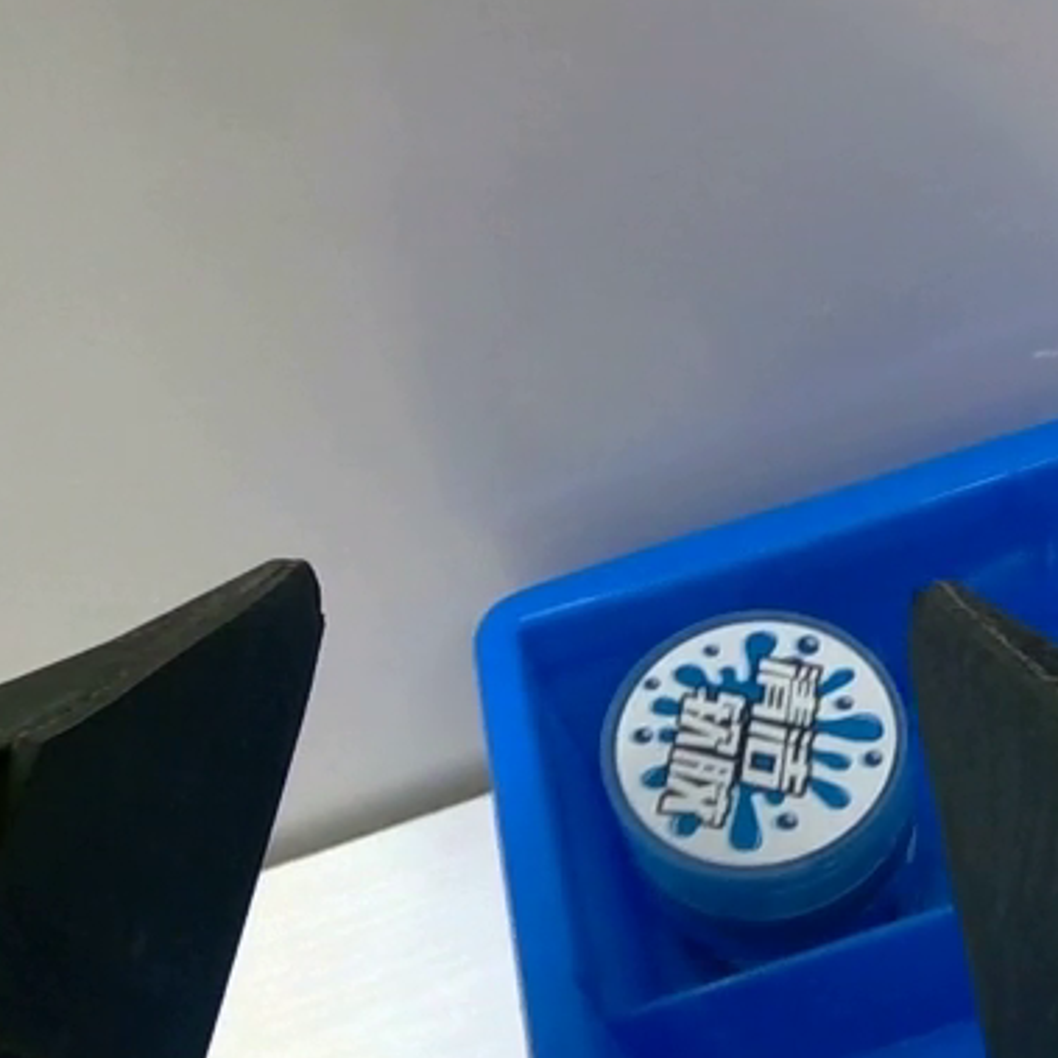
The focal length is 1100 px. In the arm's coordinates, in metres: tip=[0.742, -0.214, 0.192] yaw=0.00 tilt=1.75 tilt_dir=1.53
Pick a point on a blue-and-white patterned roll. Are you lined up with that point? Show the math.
Blue-and-white patterned roll: at (755, 752)
Spot straight below the gripper: (711, 922)
Error right in the picture ≈ 0.012 m
Error up in the picture ≈ 0.029 m
Picture right, in the arm's axes = (cos(yaw), sin(yaw)) = (cos(0.00), sin(0.00)) = (1.000, 0.000)
Picture up, in the arm's axes = (-sin(yaw), cos(yaw)) = (0.000, 1.000)
Move = error right × picture right + error up × picture up = 0.012 × (1.000, 0.000) + 0.029 × (0.000, 1.000) = (0.012, 0.029) m
New position = tip + move = (0.742, -0.214) + (0.012, 0.029) = (0.754, -0.185) m
Distance to move = √(0.012² + 0.029²) = 0.031 m
Lined up (within 0.02 m)? 0.031 ≥ 0.02, so no
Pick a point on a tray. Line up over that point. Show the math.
Tray: at (875, 512)
Spot straight below the gripper: (711, 922)
Error right in the picture ≈ 0.044 m
Error up in the picture ≈ 0.081 m
Picture right, in the arm's axes = (cos(yaw), sin(yaw)) = (cos(0.00), sin(0.00)) = (1.000, 0.000)
Picture up, in the arm's axes = (-sin(yaw), cos(yaw)) = (0.000, 1.000)
Move = error right × picture right + error up × picture up = 0.044 × (1.000, 0.000) + 0.081 × (0.000, 1.000) = (0.044, 0.081) m
New position = tip + move = (0.742, -0.214) + (0.044, 0.081) = (0.786, -0.133) m
Distance to move = √(0.044² + 0.081²) = 0.092 m
Lined up before the move (within 0.02 m)? 0.092 ≥ 0.02, so no
